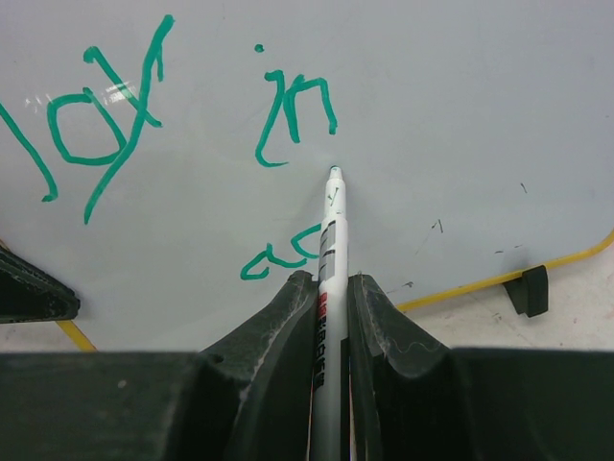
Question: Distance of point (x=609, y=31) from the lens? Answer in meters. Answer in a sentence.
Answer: Seen from the camera, point (x=609, y=31) lies at a depth of 0.158 meters.

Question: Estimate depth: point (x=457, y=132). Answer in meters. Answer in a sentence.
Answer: The camera is separated from point (x=457, y=132) by 0.168 meters.

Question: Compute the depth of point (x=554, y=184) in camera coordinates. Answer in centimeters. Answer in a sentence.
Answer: The distance from the camera to point (x=554, y=184) is 19.2 centimeters.

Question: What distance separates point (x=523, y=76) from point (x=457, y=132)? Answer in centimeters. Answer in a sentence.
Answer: Between point (x=523, y=76) and point (x=457, y=132), the distance is 3.5 centimeters.

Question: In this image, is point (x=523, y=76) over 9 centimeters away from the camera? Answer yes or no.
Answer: Yes

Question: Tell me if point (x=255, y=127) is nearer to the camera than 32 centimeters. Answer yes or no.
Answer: Yes

